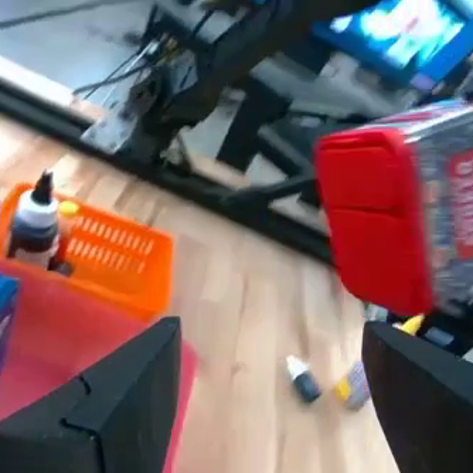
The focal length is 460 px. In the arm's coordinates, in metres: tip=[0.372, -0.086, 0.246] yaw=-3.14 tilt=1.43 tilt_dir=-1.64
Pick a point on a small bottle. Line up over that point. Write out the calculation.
Small bottle: at (31, 247)
Going straight down, the gripper lands: below the image
Error right in the image ≈ -0.100 m
Error up in the image ≈ 0.213 m
Image right, in the arm's axes = (cos(yaw), sin(yaw)) = (cos(-3.14), sin(-3.14)) = (-1.000, -0.002)
Image up, in the arm's axes = (-sin(yaw), cos(yaw)) = (0.002, -1.000)
Move = error right × image right + error up × image up = -0.100 × (-1.000, -0.002) + 0.213 × (0.002, -1.000) = (0.100, -0.213) m
Target = tip + move = (0.372, -0.086) + (0.100, -0.213) = (0.472, -0.299) m
Distance to move = √(0.100² + (-0.213)²) = 0.235 m
Lined up to begin with (within 0.02 m)? 0.235 ≥ 0.02, so no
